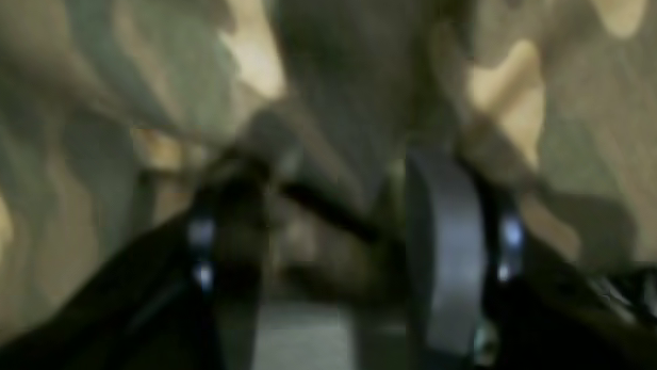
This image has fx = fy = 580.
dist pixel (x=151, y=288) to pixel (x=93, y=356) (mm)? 14 mm
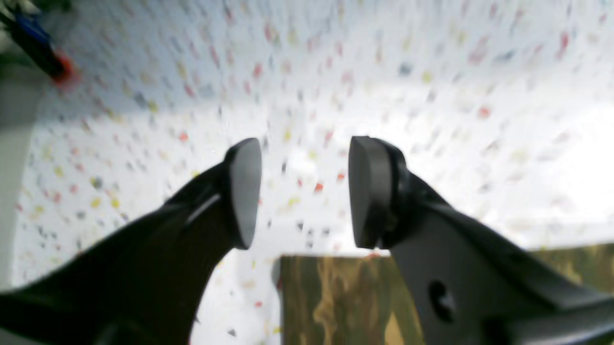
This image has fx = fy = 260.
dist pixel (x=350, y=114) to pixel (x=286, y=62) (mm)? 96 mm
